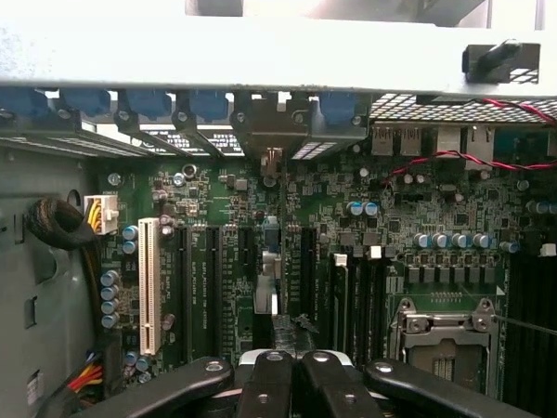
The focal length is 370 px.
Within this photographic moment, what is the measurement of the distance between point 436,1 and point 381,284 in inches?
7.16

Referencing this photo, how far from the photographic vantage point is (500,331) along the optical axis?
0.251 m

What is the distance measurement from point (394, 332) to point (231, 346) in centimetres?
10.9

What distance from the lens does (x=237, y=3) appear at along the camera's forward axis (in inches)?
9.16

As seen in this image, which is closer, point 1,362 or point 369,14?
point 1,362

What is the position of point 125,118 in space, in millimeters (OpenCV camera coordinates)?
(-53, -31, 126)

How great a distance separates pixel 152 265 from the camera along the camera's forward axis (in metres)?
0.224

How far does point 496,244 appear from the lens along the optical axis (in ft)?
0.813

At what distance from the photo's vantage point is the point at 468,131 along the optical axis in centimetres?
21.3

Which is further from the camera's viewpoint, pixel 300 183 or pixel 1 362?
pixel 300 183

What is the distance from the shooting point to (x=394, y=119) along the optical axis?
0.204m

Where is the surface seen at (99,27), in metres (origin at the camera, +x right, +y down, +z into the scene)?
(-0.042, -0.042, 0.085)

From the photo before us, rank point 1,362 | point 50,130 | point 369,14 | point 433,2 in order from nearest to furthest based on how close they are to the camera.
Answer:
point 50,130 < point 1,362 < point 433,2 < point 369,14

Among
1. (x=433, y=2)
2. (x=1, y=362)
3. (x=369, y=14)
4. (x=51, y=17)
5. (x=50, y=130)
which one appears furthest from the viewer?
(x=369, y=14)

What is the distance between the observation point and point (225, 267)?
0.240 meters

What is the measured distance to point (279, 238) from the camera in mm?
173

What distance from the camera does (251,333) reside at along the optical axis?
0.243 meters

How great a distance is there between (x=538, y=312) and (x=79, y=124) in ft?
0.971

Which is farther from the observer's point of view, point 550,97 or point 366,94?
point 366,94

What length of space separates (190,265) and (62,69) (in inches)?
6.54

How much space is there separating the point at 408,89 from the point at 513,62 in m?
0.027

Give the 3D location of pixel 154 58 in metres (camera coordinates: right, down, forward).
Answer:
(-0.029, -0.035, 0.086)

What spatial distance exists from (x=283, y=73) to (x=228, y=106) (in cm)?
4.0
